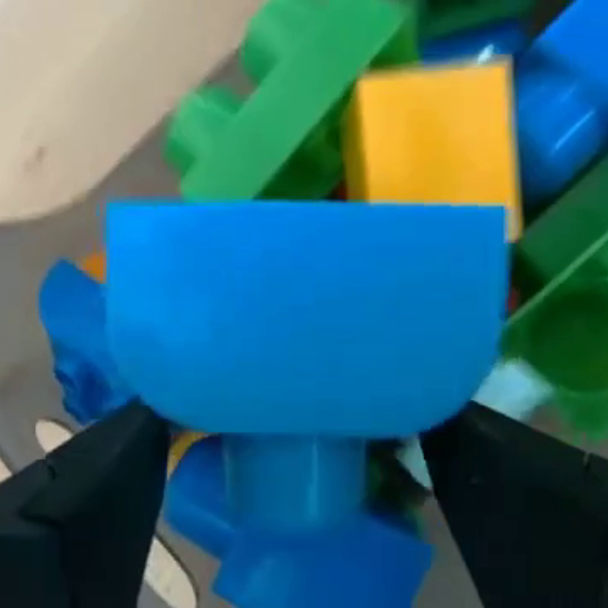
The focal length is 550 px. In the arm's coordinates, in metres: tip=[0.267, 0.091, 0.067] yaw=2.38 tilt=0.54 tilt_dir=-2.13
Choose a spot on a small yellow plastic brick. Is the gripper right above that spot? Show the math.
Small yellow plastic brick: pixel (428, 125)
Spot straight below the gripper: (290, 406)
Gap right in the image ≈ 0.030 m
Gap up in the image ≈ 0.056 m
Image right, in the arm's axes = (cos(yaw), sin(yaw)) = (cos(2.38), sin(2.38)) = (-0.724, 0.690)
Image up, in the arm's axes = (-sin(yaw), cos(yaw)) = (-0.690, -0.724)
Move = gap right · image right + gap up · image up = 0.030 · (-0.724, 0.690) + 0.056 · (-0.690, -0.724) = (-0.060, -0.020) m
Goal = tip + move = (0.267, 0.091) + (-0.060, -0.020) = (0.207, 0.071) m
Distance to move = √((-0.060)² + (-0.020)²) = 0.063 m
Lined up (within 0.02 m)? 0.063 ≥ 0.02, so no
